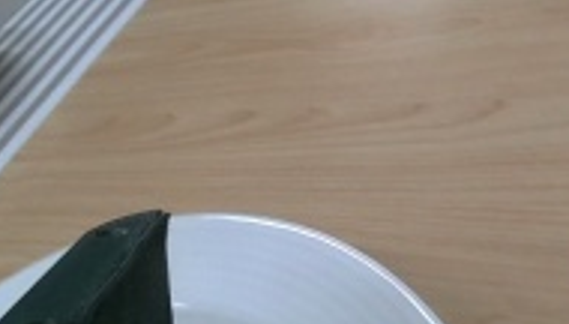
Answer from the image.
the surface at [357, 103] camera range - 28.8 centimetres
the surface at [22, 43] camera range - 50.3 centimetres
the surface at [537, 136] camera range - 23.3 centimetres
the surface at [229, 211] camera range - 26.9 centimetres
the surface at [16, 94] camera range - 43.8 centimetres
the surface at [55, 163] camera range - 35.5 centimetres
